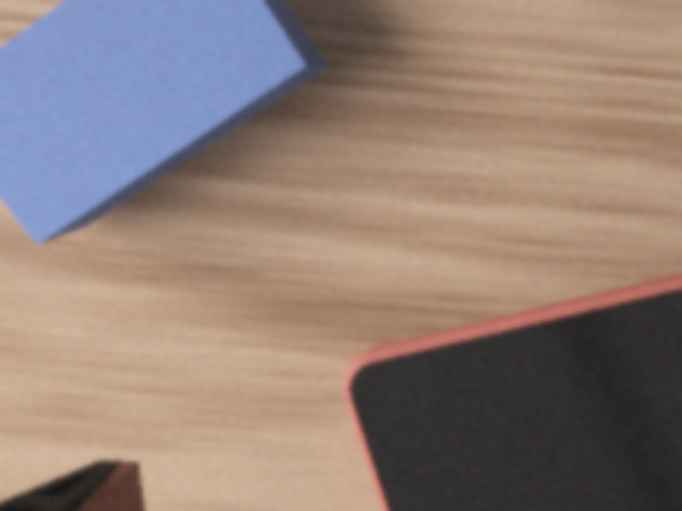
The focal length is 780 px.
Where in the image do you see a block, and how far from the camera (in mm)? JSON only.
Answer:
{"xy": [129, 76], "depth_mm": 189}

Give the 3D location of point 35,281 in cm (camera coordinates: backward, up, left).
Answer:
(-23.0, -0.8, 7.9)

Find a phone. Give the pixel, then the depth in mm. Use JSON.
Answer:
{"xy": [649, 397], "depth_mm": 194}

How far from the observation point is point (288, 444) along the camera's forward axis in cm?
22.7

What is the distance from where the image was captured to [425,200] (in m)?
0.203

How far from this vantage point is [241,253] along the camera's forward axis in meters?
0.217

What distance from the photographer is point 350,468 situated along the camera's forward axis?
22.5 centimetres

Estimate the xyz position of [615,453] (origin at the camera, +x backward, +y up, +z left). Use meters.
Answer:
(-0.199, -0.054, -0.073)

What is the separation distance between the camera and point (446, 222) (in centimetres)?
20.3

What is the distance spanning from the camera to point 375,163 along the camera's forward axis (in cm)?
20.4

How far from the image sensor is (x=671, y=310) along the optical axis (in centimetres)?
18.8

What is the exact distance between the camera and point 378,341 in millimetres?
215
